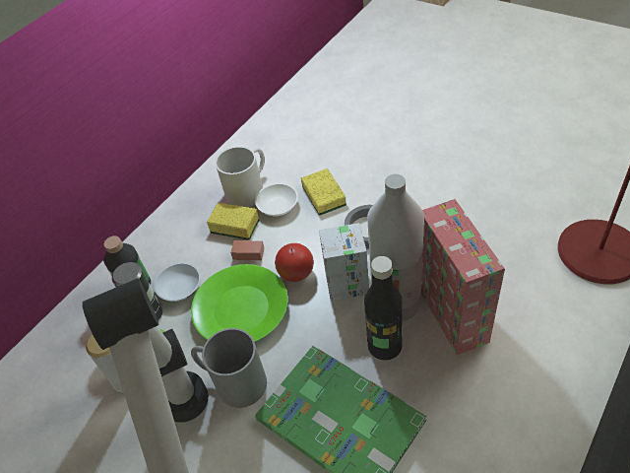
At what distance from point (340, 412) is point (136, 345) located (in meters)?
0.41

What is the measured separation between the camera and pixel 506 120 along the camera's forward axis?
4.720 ft

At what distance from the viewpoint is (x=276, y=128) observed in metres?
1.51

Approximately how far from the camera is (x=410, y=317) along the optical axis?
3.685 ft

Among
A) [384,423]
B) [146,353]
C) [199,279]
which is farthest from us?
[199,279]

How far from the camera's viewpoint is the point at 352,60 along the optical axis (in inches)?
65.11

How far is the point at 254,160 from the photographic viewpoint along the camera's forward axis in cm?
129.1

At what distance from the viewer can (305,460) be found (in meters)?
0.98

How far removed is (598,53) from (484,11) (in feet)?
1.11

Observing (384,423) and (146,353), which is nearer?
(146,353)

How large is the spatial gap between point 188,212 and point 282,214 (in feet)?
0.70

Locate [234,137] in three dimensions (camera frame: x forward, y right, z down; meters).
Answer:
(1.501, -0.192, -0.237)

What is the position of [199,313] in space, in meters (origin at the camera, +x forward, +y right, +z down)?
(1.161, -0.214, 0.143)

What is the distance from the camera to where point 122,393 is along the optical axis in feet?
3.57

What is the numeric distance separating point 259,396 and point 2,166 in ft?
2.08

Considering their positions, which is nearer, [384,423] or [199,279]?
[384,423]

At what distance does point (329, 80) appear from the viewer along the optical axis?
1.61 meters

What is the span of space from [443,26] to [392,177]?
0.96 metres

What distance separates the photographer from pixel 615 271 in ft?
3.69

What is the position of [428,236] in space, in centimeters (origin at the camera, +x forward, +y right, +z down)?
(100.4, 18.2, -0.1)

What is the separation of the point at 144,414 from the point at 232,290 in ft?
1.56

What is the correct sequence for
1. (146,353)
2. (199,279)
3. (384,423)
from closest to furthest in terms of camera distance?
(146,353) < (384,423) < (199,279)
